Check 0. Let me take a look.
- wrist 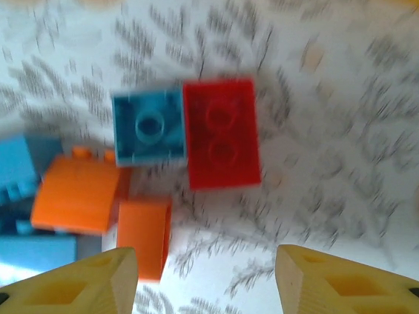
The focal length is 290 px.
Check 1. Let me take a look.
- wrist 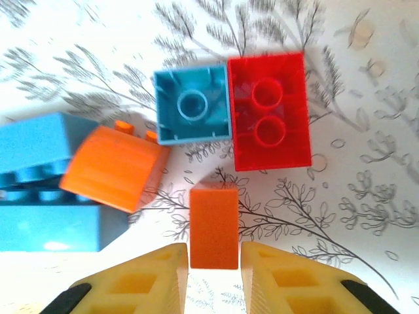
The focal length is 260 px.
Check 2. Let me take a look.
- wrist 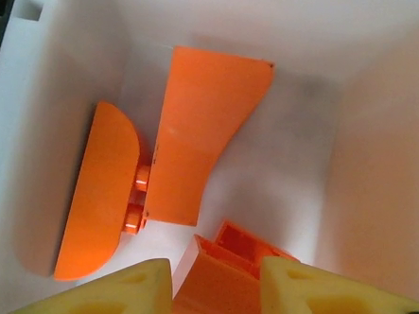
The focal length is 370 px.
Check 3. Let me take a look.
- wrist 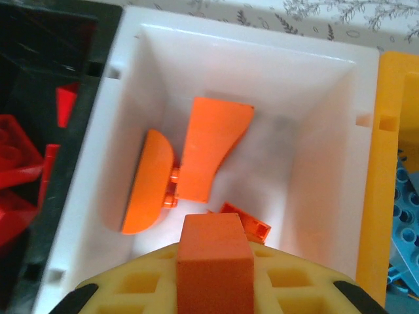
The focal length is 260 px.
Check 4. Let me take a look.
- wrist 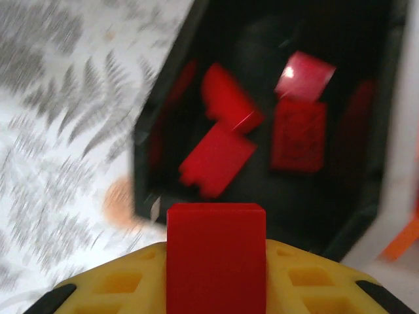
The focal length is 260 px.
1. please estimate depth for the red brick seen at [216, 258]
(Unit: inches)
3.0 in.
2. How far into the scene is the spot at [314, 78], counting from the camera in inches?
7.4 in.
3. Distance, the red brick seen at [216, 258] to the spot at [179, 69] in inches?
3.9 in.
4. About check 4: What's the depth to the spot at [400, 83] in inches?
5.0 in.
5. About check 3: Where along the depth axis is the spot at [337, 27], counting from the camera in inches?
8.0 in.
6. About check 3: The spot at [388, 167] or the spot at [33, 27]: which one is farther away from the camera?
The spot at [33, 27].
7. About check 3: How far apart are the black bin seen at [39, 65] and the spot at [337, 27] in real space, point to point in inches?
9.2 in.
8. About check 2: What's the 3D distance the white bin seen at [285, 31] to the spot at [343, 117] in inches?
2.0 in.
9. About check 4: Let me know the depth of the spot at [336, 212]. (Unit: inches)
5.2 in.
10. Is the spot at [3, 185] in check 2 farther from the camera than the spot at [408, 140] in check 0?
No.
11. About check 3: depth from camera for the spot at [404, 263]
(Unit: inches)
6.1 in.
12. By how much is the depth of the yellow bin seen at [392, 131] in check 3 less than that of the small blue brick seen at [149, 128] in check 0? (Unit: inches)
0.9 in.
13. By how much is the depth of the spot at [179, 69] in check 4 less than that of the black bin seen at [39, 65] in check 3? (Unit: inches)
2.0 in.
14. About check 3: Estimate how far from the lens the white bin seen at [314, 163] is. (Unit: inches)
5.5 in.
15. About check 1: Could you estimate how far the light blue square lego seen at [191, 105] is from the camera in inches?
4.4 in.
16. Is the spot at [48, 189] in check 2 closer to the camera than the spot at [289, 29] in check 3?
Yes.
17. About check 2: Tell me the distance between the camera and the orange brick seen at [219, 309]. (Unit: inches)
4.1 in.
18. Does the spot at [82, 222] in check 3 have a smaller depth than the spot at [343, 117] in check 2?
Yes.
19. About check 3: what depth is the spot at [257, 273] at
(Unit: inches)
2.7 in.
